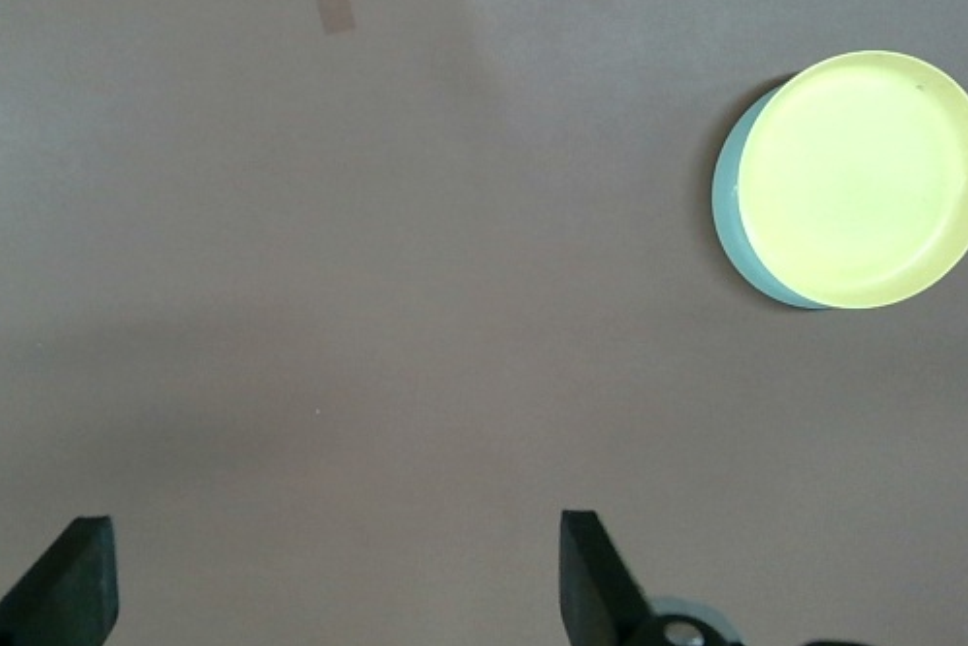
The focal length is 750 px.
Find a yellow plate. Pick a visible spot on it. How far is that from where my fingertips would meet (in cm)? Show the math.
Where the fingertips would meet: pixel (341, 527), depth ≈ 16.4 cm
Yellow plate: pixel (868, 165), depth ≈ 55.6 cm
Forward = object depth - fingertip depth = 55.6 - 16.4 = 39.2 cm
Right of the fingertips ≈ 36.8 cm
Down from the fingertips ≈ -12.0 cm
Distance = √(forward² + right² + down²) = √(39.2² + 36.8² + (-12.0)²) = 55.1 cm
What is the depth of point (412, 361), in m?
0.586
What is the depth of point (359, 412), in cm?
59.1
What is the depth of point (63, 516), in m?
0.602
